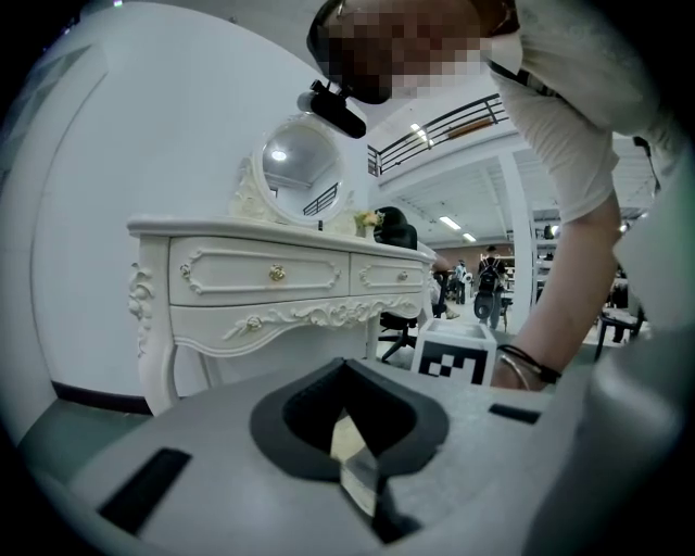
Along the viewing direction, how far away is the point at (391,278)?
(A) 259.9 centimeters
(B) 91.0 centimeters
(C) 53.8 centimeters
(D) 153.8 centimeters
(C)
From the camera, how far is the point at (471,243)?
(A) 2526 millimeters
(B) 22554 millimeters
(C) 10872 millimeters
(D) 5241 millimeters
(D)
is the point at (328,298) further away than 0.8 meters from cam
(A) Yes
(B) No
(B)
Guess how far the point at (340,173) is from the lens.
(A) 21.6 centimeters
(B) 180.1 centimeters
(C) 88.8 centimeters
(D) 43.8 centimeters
(C)
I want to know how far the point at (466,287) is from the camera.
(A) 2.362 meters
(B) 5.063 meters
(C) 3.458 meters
(B)
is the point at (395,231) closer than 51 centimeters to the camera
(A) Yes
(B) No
(B)
